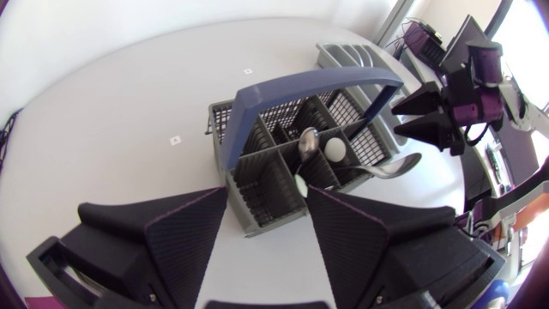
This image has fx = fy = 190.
Operator: How far from the camera would you say point (174,115) is? [centimetres] Reply in plain English.
Robot: As far as I can tell, point (174,115) is 33.6 centimetres from the camera.
Operator: From this vantage point, how far off is point (336,102)? [centimetres] Reply in plain English.
Robot: The camera's distance to point (336,102) comes out to 31.8 centimetres.
Operator: Depth order question: does point (404,26) come after point (327,125) going away from the camera?
Robot: yep
Operator: Work out how far point (110,158) is from the camera's viewpoint. [centimetres] Reply in plain English.
Robot: Along the camera's viewing axis, point (110,158) is 26.2 centimetres out.
Operator: depth of point (328,62)
[centimetres] Reply in plain English.
Robot: The camera is separated from point (328,62) by 47.8 centimetres.
Operator: How far does point (371,112) lie from the point of view of this shot? [centimetres] Reply in plain English.
Robot: The camera is separated from point (371,112) by 25.3 centimetres.
